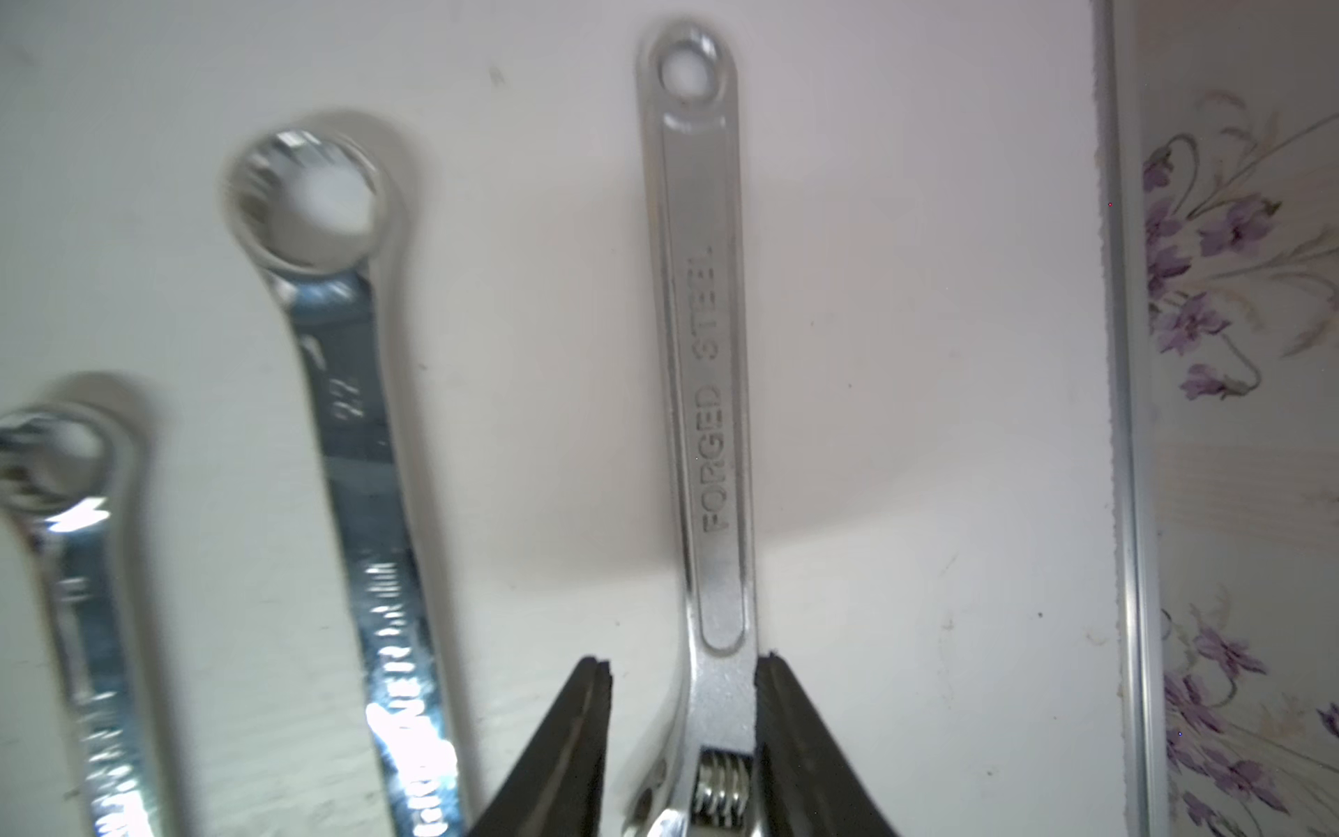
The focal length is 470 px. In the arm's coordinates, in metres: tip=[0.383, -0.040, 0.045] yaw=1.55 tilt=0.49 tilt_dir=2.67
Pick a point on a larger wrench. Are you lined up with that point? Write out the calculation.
Larger wrench: pixel (699, 782)
Going straight down, the gripper lands at: (639, 600)
Error right in the image ≈ 0.017 m
Error up in the image ≈ -0.049 m
Image right, in the arm's axes = (cos(yaw), sin(yaw)) = (cos(1.55), sin(1.55)) = (0.021, 1.000)
Image up, in the arm's axes = (-sin(yaw), cos(yaw)) = (-1.000, 0.021)
Move = error right × image right + error up × image up = 0.017 × (0.021, 1.000) + (-0.049) × (-1.000, 0.021) = (0.049, 0.016) m
Target = tip + move = (0.383, -0.040) + (0.049, 0.016) = (0.432, -0.024) m
Distance to move = √(0.049² + 0.016²) = 0.052 m
Lined up (within 0.02 m)? 0.052 ≥ 0.02, so no
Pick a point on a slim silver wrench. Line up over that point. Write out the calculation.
Slim silver wrench: pixel (323, 286)
Going straight down, the gripper lands at: (639, 600)
Error right in the image ≈ -0.076 m
Error up in the image ≈ 0.076 m
Image right, in the arm's axes = (cos(yaw), sin(yaw)) = (cos(1.55), sin(1.55)) = (0.021, 1.000)
Image up, in the arm's axes = (-sin(yaw), cos(yaw)) = (-1.000, 0.021)
Move = error right × image right + error up × image up = -0.076 × (0.021, 1.000) + 0.076 × (-1.000, 0.021) = (-0.078, -0.074) m
Target = tip + move = (0.383, -0.040) + (-0.078, -0.074) = (0.305, -0.114) m
Distance to move = √((-0.078)² + (-0.074)²) = 0.108 m
Lined up before moving (within 0.02 m)? 0.108 ≥ 0.02, so no
